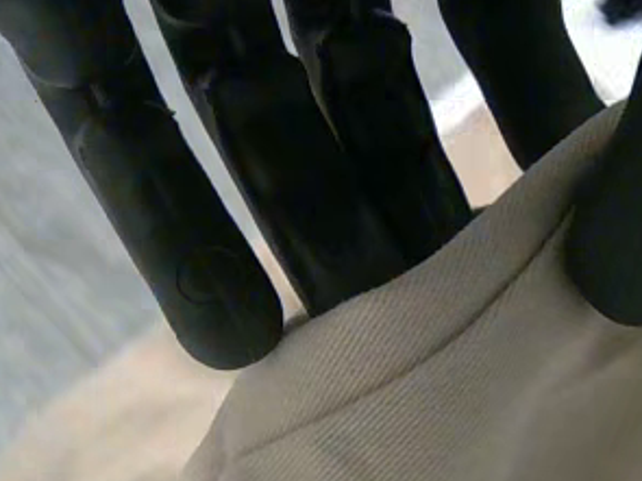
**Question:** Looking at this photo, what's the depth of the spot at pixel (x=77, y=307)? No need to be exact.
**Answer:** 703 millimetres

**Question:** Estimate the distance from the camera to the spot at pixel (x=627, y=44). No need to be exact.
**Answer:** 609 millimetres

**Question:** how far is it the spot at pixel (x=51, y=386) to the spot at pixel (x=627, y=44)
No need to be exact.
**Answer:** 503 millimetres

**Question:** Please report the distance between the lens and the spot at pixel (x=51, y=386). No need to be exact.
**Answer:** 688 millimetres

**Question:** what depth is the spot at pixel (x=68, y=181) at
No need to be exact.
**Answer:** 708 millimetres

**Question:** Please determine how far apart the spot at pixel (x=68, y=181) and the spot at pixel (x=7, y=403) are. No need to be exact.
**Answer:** 176 millimetres

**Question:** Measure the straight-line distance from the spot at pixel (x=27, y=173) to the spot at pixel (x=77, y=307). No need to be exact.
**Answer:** 107 millimetres

